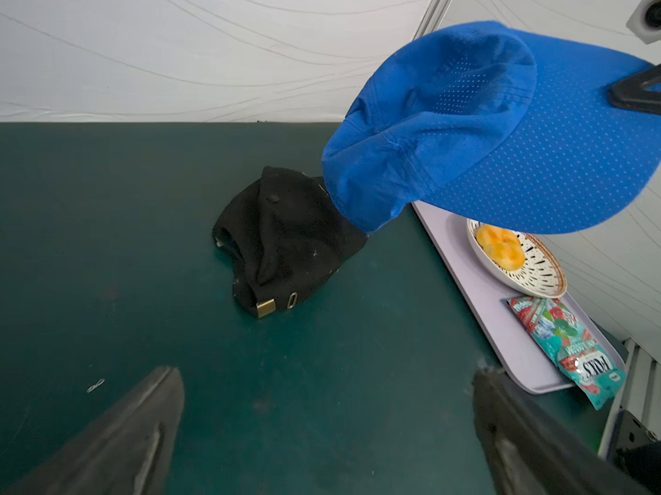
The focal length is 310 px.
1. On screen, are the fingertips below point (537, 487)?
No
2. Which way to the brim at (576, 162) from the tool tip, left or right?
Right
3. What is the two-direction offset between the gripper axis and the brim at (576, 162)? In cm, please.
Right by 15.5 cm; up by 2.7 cm
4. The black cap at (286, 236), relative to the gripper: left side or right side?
Left
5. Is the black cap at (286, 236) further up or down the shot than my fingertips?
Up
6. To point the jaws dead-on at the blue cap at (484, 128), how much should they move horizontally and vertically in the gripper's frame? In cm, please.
Right by 10.3 cm; up by 4.3 cm
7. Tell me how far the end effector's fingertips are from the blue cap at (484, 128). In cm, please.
About 17.8 cm
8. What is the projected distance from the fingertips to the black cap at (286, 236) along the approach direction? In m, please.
About 0.256 m
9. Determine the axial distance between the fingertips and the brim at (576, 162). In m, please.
About 0.120 m
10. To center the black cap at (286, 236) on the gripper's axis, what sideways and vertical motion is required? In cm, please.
Left by 4.7 cm; down by 10.6 cm
